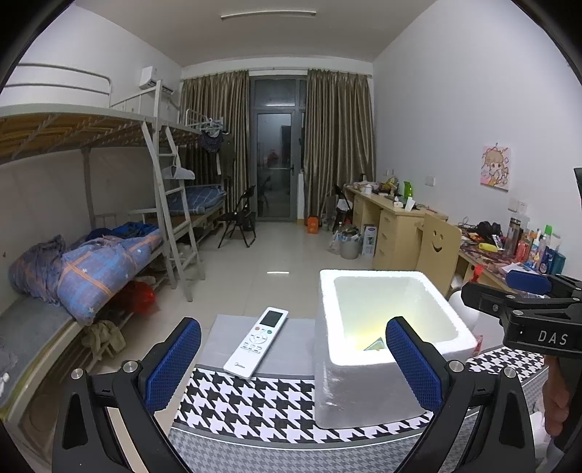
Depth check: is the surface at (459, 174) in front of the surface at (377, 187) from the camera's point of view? Yes
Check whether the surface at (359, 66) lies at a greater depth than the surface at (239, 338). Yes
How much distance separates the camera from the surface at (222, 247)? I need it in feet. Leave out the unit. 9.2
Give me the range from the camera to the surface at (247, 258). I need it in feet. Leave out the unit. 8.3
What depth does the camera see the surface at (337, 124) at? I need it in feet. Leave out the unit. 10.5
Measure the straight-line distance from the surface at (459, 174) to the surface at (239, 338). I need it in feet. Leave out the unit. 6.6
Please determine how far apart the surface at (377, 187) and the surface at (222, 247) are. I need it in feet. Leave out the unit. 7.1
